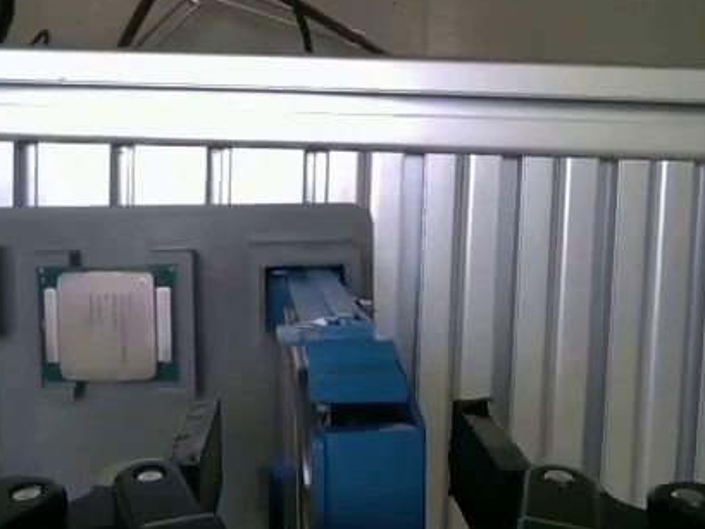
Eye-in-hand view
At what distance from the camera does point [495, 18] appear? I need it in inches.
approximately 43.3 inches
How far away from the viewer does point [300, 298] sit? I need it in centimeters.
approximately 19.4 centimeters
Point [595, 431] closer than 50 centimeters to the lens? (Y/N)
Y
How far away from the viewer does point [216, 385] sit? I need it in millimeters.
approximately 273 millimeters
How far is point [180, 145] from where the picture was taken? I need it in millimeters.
approximately 269 millimeters
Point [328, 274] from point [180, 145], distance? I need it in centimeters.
approximately 9.0 centimeters
